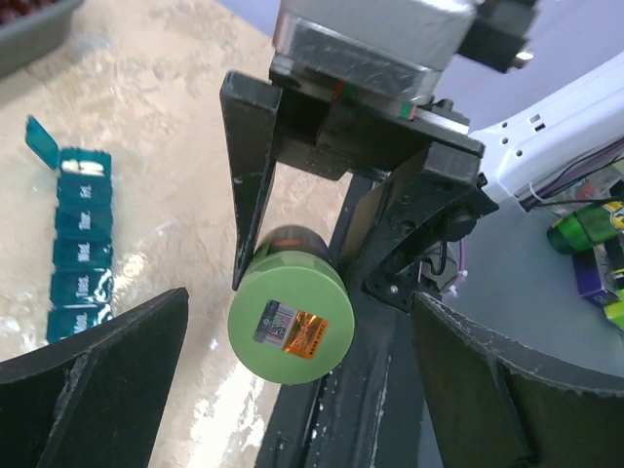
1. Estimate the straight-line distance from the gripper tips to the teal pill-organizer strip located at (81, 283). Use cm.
21.5 cm
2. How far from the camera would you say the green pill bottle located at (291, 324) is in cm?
14.6 cm
